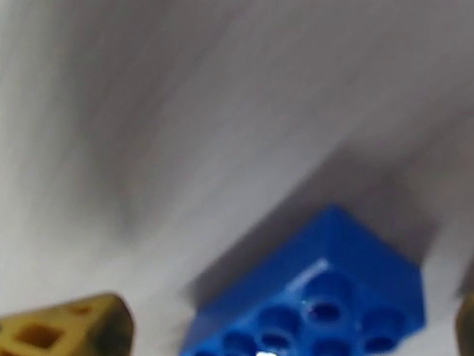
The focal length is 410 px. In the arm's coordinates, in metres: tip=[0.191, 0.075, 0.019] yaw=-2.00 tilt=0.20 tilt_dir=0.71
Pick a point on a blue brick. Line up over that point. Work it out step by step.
Blue brick: pixel (308, 308)
Where the gripper would land: (307, 323)
Error right in the picture ≈ 0.002 m
Error up in the picture ≈ 0.020 m
Picture right, in the arm's axes = (cos(yaw), sin(yaw)) = (cos(-2.00), sin(-2.00)) = (-0.416, -0.909)
Picture up, in the arm's axes = (-sin(yaw), cos(yaw)) = (0.909, -0.416)
Move = error right × picture right + error up × picture up = 0.002 × (-0.416, -0.909) + 0.020 × (0.909, -0.416) = (0.017, -0.010) m
Goal = tip + move = (0.191, 0.075) + (0.017, -0.010) = (0.208, 0.065) m
Distance to move = √(0.017² + (-0.010)²) = 0.01972 m
Already lined up (within 0.02 m)? 0.01972 < 0.02, so yes
